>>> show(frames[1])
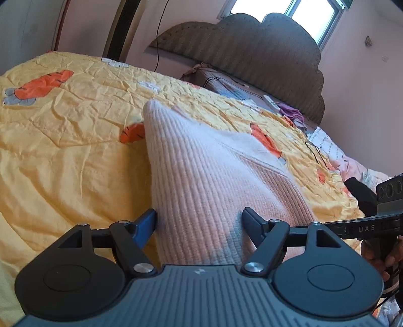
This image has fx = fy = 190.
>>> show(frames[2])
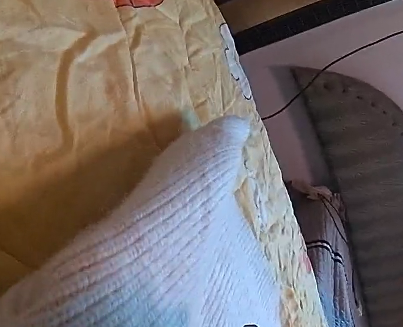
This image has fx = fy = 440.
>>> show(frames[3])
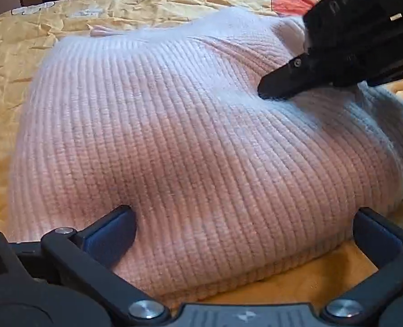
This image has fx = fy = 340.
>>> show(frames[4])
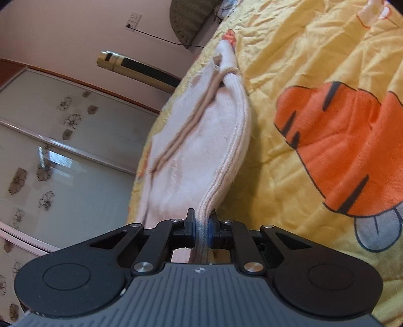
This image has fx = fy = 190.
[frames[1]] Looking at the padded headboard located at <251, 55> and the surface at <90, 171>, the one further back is the padded headboard located at <251, 55>.
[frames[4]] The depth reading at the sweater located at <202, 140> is 333 mm.
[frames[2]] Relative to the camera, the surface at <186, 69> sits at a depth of 375 mm.
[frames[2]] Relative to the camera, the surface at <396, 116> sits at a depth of 1245 mm.
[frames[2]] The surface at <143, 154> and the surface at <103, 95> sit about 44 mm from each other.
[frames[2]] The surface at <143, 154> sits 257 mm from the camera.
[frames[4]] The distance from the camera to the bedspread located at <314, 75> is 138 mm.
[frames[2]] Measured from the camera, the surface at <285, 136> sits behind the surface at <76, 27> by 1117 mm.
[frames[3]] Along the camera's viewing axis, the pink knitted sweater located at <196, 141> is 142 mm out.
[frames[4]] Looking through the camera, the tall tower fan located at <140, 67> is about 1029 mm away.
